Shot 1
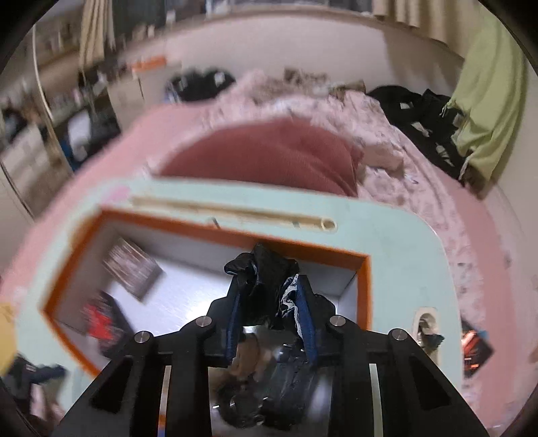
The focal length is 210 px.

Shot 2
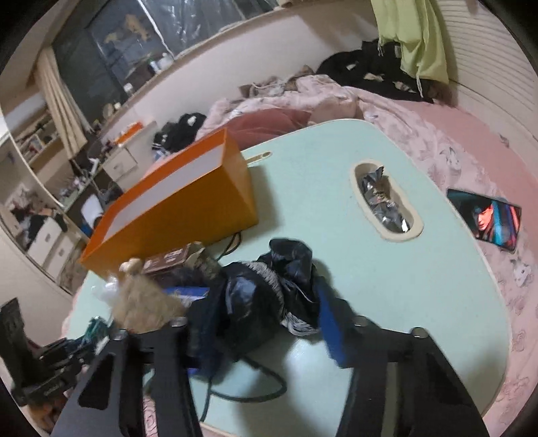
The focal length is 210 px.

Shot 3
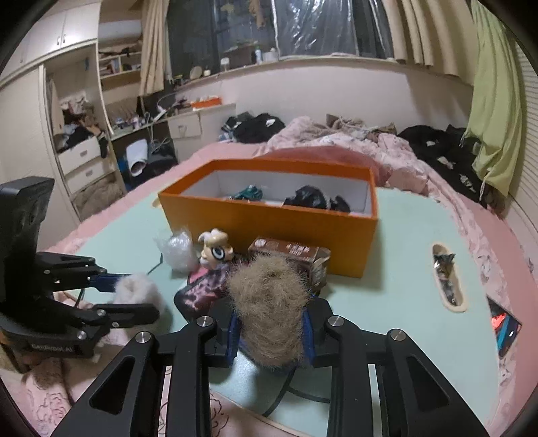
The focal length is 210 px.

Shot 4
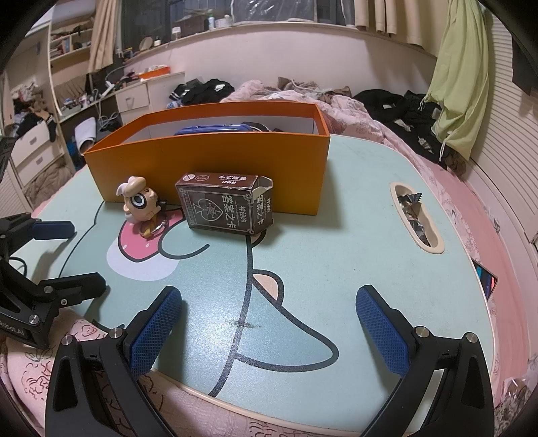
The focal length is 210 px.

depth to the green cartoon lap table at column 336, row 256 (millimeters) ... 153
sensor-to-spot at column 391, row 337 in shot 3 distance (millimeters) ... 55
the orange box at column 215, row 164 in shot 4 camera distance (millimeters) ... 161
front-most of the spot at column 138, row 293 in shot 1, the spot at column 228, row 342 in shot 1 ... spot at column 228, row 342 in shot 1
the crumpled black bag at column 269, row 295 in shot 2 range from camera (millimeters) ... 101
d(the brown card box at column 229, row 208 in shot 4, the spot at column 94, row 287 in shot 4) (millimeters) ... 127
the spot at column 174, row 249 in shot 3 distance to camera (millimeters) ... 212
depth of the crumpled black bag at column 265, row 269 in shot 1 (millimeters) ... 114
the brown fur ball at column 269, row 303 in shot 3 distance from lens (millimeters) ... 91
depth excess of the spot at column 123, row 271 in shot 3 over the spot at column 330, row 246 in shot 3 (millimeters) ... 38
